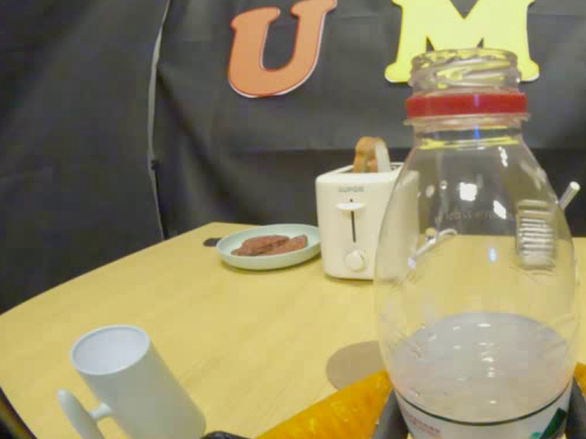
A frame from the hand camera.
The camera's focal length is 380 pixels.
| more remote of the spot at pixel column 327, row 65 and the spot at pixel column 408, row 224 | The spot at pixel column 327, row 65 |
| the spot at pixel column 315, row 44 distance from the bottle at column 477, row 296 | 0.969 m |
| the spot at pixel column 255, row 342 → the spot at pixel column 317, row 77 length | 0.725 m |
